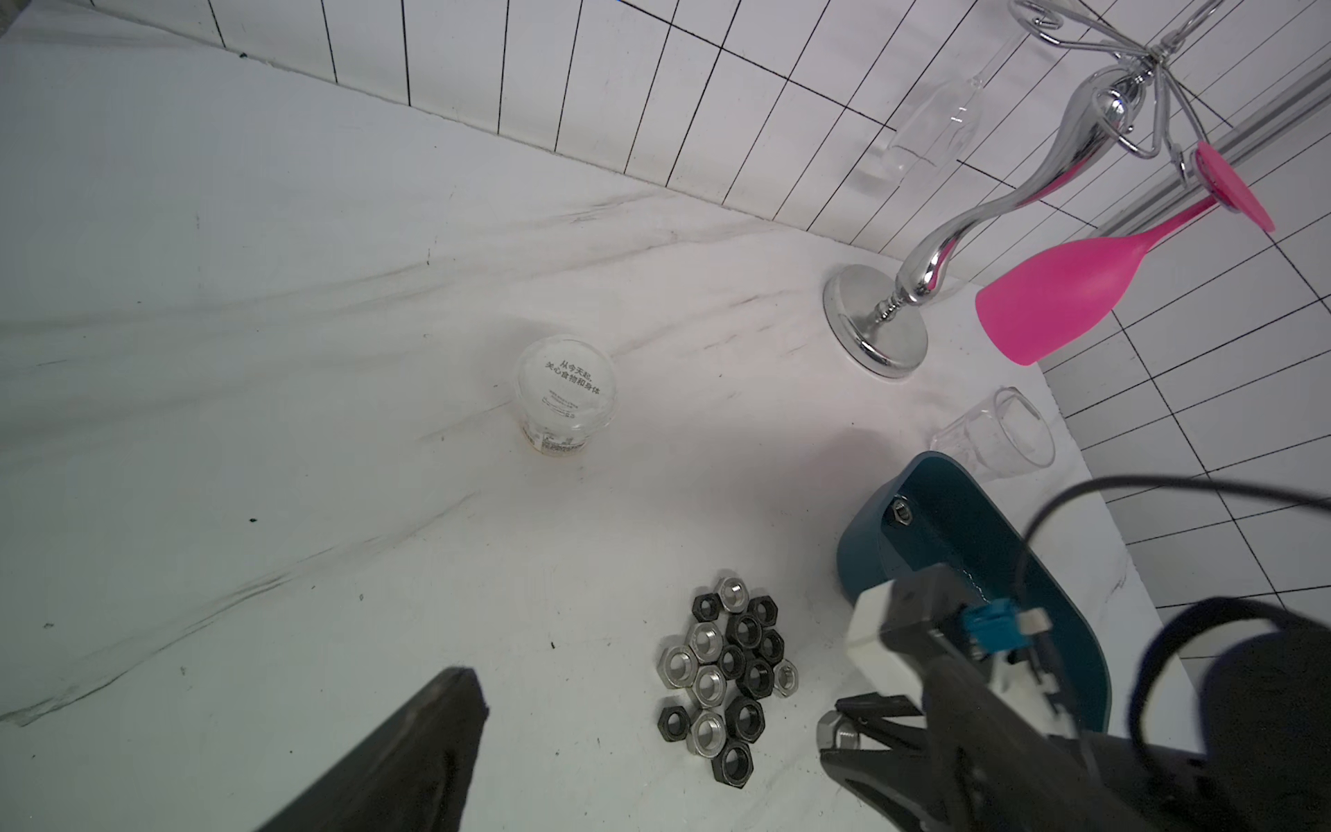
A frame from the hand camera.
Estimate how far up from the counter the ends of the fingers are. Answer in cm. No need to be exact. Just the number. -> 23
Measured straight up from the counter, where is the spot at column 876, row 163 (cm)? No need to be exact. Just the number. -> 10
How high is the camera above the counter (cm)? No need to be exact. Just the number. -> 33
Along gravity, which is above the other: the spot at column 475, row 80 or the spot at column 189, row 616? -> spot at column 475, row 80
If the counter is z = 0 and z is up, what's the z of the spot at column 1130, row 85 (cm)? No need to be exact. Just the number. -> 29
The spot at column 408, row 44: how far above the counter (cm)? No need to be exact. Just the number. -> 4
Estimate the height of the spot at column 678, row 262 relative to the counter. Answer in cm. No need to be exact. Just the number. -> 0
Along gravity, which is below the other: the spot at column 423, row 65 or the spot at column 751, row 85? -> spot at column 423, row 65
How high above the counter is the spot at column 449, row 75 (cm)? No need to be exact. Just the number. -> 3
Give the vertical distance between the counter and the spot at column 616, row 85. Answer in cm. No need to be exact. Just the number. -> 7
